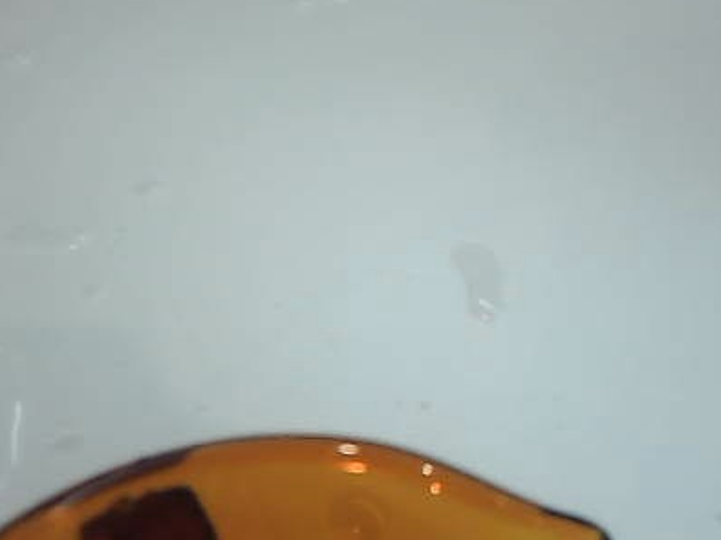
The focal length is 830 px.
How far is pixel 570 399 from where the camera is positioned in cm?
14.6

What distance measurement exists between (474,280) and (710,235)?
0.05 m

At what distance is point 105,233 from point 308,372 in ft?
0.21

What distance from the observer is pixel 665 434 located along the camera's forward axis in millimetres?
139

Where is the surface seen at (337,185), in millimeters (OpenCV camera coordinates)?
(-5, -19, 189)

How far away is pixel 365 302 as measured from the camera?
0.543ft

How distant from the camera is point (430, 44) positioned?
220 millimetres

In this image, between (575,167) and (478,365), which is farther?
(575,167)

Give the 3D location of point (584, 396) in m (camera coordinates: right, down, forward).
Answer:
(0.039, 0.022, 0.146)

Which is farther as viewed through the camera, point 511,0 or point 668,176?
point 511,0

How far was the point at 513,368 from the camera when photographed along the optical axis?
0.15 meters

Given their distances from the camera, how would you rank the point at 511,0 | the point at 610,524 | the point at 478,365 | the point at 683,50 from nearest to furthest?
1. the point at 610,524
2. the point at 478,365
3. the point at 683,50
4. the point at 511,0

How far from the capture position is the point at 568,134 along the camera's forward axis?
19.0 centimetres

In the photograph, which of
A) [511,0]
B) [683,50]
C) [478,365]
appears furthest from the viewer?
[511,0]

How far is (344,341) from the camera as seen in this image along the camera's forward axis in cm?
16.0

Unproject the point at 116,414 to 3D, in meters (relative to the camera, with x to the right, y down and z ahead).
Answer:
(-0.045, 0.027, 0.156)

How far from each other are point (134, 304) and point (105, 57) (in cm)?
9.4

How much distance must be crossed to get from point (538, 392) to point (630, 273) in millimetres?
33

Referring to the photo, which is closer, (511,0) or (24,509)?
(24,509)

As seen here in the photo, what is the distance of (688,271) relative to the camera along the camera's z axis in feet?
0.53

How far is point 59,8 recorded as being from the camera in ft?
0.84

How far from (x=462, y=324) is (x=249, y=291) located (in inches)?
1.75

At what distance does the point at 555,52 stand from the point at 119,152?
0.11 metres
